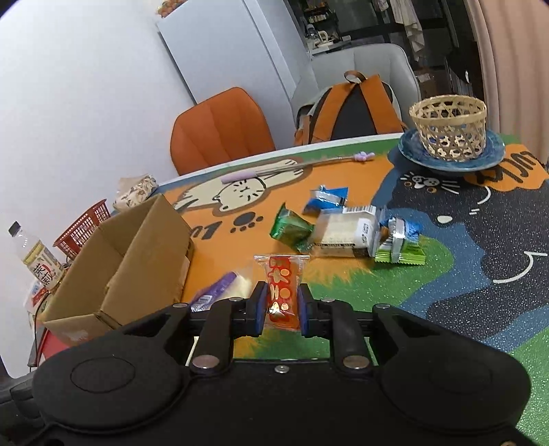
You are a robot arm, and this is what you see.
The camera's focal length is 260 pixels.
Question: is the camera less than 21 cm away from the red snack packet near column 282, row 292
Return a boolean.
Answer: True

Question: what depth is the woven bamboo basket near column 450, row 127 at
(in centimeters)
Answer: Around 23.6 cm

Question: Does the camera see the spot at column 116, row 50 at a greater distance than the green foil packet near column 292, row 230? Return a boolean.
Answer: True

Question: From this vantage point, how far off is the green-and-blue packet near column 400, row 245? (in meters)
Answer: Around 0.211 m

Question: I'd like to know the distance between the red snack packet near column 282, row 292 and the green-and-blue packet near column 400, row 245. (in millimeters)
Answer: Around 129 mm

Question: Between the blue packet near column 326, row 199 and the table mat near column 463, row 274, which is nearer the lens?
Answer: The table mat

